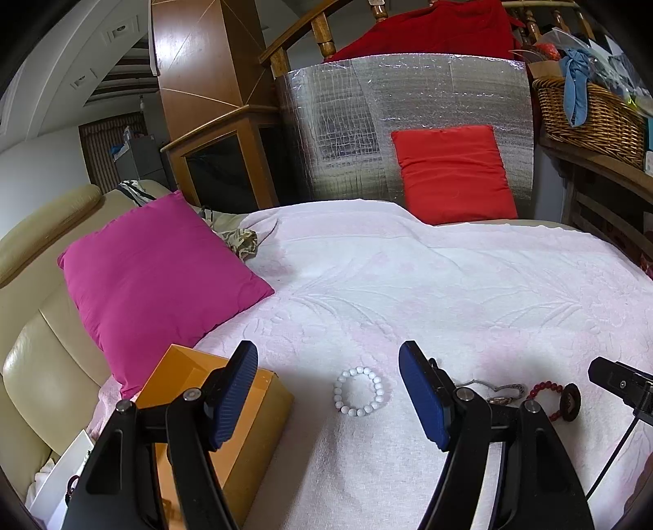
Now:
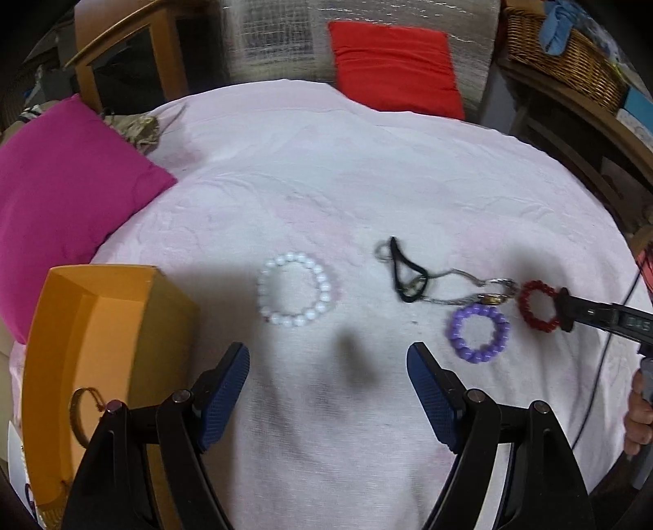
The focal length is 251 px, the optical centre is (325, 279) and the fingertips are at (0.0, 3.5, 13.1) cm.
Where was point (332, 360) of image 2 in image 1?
[376, 438]
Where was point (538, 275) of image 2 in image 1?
[547, 377]
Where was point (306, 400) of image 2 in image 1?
[355, 460]
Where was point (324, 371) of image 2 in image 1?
[369, 444]
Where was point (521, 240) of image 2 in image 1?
[538, 347]
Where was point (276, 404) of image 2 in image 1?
[335, 461]
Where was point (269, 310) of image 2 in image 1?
[341, 404]
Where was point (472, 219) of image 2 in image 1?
[497, 337]
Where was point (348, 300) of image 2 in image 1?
[393, 402]
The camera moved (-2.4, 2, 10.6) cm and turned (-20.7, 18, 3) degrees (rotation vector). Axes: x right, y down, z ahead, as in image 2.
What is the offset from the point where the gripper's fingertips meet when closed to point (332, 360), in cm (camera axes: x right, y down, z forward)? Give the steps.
Same point in image 1: (376, 438)
Lens distortion: too large to triangulate
Estimated depth ~ 16.6 cm
Right of the camera ~ 0.4 cm
Down from the camera ~ 5.6 cm
From the fingertips = (right, down, depth) - fingertips = (0.4, 5.6, 16.6) - (0.0, 3.5, 13.1) = (0.4, 2.1, 3.5) cm
Would closing now pinch that exact spot? no
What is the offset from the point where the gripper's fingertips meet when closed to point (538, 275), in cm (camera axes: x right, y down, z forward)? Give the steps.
Same point in image 1: (547, 377)
Lens distortion: too large to triangulate
Estimated depth ~ 19.7 cm
Right of the camera ~ 22.8 cm
Down from the camera ~ -0.4 cm
From the fingertips = (right, down, depth) - fingertips = (22.8, -0.4, 19.7) - (0.0, 3.5, 13.1) = (22.8, -3.9, 6.6) cm
Would closing now pinch that exact spot? no
